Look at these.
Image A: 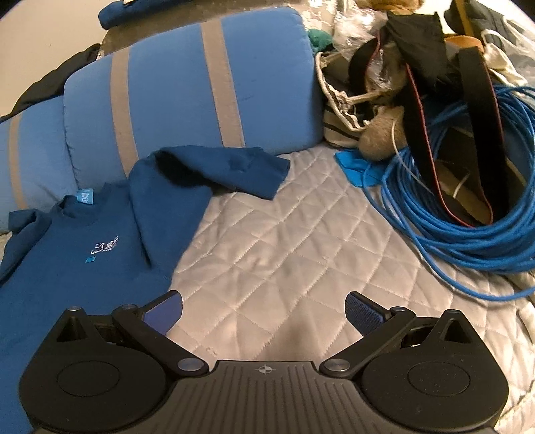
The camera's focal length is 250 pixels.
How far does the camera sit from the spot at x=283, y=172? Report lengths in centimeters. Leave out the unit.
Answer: 36.8
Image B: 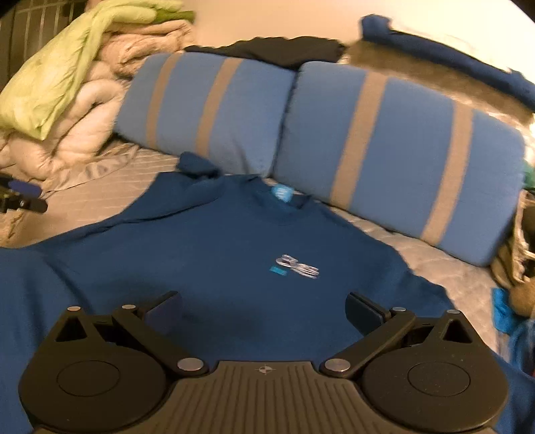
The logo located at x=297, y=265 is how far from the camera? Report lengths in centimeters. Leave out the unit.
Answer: 39.5
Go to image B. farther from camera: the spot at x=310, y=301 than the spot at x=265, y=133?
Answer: no
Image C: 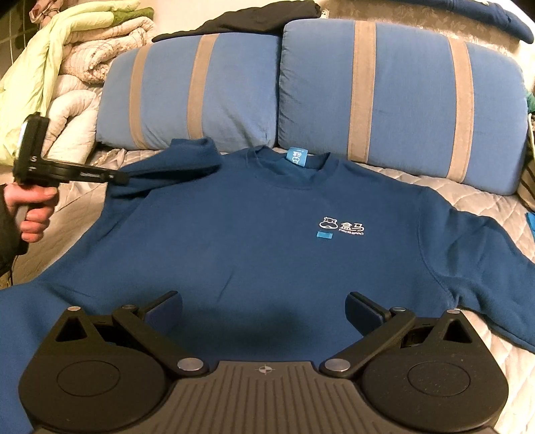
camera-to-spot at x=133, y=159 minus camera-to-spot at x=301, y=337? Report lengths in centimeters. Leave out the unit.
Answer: 42.5
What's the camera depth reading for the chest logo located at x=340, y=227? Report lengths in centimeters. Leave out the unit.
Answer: 33.9
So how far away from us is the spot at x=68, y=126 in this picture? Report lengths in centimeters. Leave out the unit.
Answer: 52.7
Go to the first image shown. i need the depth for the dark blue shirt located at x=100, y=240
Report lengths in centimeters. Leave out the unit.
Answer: 34.9
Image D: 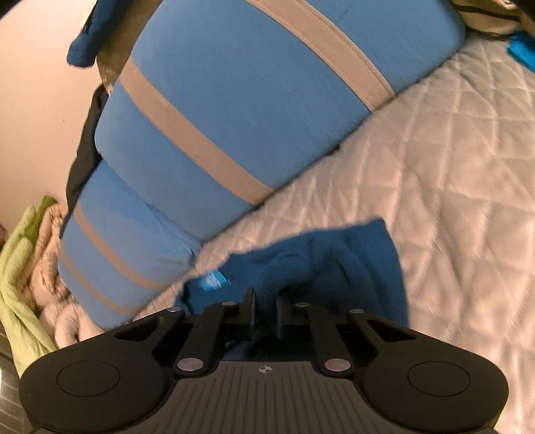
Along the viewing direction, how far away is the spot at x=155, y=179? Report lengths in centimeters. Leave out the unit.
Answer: 38.1
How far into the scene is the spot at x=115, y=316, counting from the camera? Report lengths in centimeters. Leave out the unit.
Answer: 67.1
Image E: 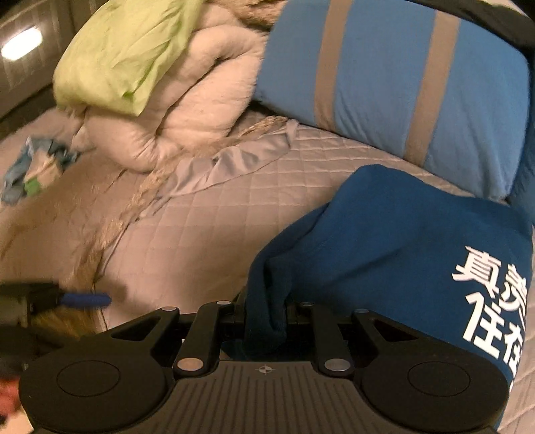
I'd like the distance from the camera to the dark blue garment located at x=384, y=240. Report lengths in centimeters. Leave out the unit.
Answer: 20.1
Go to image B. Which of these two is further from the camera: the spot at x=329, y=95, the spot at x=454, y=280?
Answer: spot at x=329, y=95
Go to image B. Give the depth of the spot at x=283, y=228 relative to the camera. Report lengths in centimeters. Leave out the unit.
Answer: 46.9
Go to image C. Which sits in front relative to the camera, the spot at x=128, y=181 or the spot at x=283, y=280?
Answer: spot at x=283, y=280
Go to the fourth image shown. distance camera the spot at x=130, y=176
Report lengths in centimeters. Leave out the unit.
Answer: 39.3
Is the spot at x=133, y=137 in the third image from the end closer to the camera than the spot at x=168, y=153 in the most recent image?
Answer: no
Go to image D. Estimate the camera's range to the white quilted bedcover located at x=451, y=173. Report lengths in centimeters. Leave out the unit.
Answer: 15.7
